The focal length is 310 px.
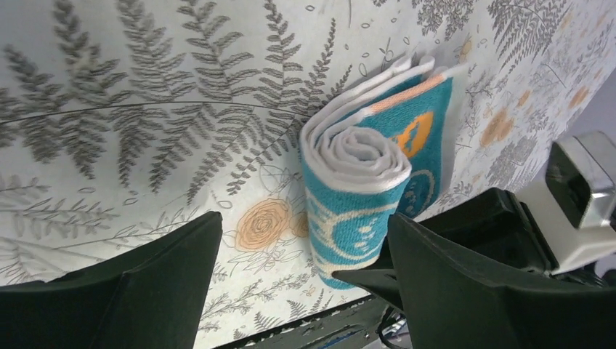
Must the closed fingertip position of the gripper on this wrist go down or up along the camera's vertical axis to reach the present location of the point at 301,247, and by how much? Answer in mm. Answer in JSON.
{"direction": "down", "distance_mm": 33}

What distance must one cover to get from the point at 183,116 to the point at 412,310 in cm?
11.8

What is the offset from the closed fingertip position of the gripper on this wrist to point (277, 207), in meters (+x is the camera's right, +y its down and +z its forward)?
(-0.017, -0.001, 0.044)

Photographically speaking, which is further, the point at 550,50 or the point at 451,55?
the point at 550,50

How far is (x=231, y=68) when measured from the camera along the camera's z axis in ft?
0.423

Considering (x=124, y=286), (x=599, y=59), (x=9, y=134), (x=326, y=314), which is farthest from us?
(x=599, y=59)

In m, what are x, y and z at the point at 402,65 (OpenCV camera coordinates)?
(0.058, -0.069, 0.193)

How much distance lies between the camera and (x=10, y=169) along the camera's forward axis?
0.101m

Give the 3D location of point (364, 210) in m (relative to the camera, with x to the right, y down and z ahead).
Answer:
(0.028, 0.017, 0.160)

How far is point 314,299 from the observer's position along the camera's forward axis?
0.961ft

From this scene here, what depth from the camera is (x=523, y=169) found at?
53.6cm

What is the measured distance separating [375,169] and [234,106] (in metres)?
0.072

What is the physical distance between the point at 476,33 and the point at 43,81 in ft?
0.837

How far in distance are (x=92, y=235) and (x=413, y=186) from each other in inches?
8.01

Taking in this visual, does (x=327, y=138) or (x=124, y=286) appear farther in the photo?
(x=327, y=138)

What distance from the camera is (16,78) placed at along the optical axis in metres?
0.091

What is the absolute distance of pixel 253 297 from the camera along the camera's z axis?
0.228 meters

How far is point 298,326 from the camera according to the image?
0.996 ft

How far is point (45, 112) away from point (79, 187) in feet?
0.100

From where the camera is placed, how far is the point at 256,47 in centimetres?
13.1

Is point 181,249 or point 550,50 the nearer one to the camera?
point 181,249

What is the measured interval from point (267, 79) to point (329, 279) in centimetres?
15.5

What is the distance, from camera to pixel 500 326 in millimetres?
63

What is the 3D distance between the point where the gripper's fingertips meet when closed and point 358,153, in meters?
0.044

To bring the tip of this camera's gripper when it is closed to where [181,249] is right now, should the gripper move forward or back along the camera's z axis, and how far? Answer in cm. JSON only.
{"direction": "back", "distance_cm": 4.5}

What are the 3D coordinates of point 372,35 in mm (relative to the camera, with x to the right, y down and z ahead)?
(34, -76, 167)

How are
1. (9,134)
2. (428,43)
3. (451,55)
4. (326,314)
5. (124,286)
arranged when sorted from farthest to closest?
(326,314), (451,55), (428,43), (9,134), (124,286)
